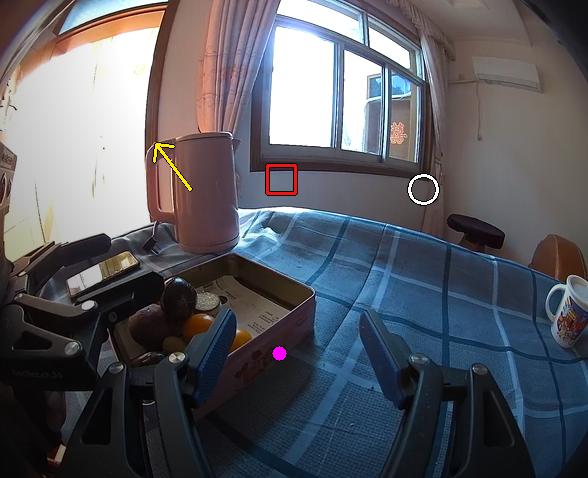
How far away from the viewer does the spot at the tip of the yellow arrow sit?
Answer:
Approx. 33.3 centimeters
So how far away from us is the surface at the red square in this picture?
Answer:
Approx. 124.3 centimeters
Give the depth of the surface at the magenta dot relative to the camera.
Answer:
Approx. 20.2 centimeters
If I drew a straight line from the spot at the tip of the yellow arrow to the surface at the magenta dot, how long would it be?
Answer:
Approx. 41.5 centimeters
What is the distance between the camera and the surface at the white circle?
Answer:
Approx. 200.4 centimeters
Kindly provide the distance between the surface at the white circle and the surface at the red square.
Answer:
Approx. 160.8 centimeters
